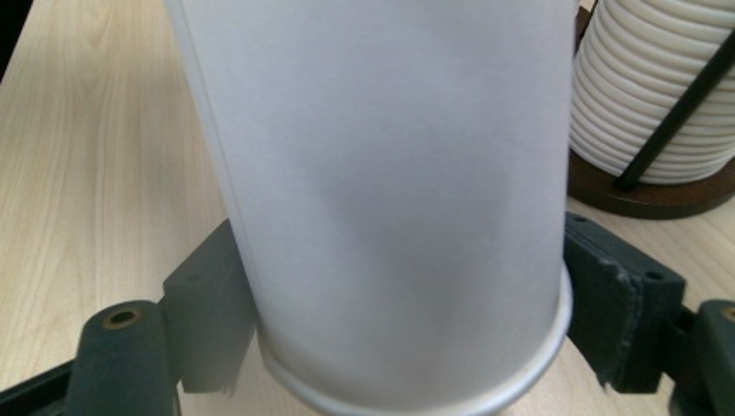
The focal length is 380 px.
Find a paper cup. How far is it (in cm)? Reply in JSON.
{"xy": [382, 200], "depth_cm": 5.5}
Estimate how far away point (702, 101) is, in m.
0.123
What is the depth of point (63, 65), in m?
0.296
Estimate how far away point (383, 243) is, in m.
0.057
